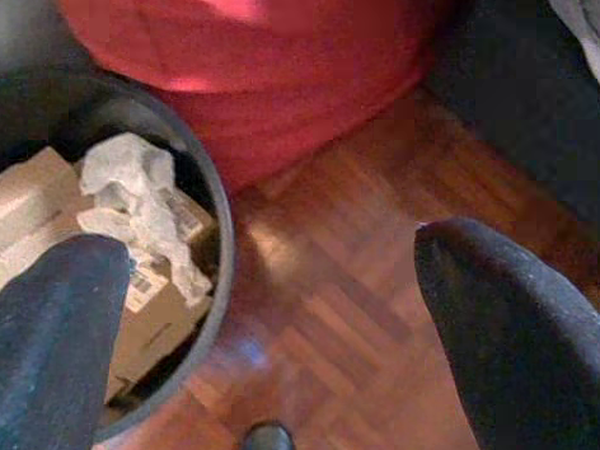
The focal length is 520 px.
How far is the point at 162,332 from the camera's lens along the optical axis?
473 millimetres

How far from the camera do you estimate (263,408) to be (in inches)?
24.74

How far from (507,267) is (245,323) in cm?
57.9

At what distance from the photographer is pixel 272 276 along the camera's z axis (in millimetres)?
654

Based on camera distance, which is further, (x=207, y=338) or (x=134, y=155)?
(x=134, y=155)

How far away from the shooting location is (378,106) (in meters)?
0.648

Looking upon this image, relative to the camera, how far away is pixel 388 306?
25.81 inches

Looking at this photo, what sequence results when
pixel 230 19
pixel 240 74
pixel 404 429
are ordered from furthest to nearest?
1. pixel 404 429
2. pixel 240 74
3. pixel 230 19

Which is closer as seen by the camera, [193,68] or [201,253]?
[193,68]

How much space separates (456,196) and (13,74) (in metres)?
0.522

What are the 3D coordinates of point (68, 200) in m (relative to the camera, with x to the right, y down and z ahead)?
(-0.227, -0.024, 0.490)

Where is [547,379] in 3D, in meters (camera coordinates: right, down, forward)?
(0.031, 0.020, 0.067)

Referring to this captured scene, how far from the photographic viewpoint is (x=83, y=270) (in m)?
0.079

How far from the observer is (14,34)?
41.2cm

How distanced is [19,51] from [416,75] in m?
0.449

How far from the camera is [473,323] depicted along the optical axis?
83 millimetres

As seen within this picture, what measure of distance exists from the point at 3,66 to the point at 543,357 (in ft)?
1.586
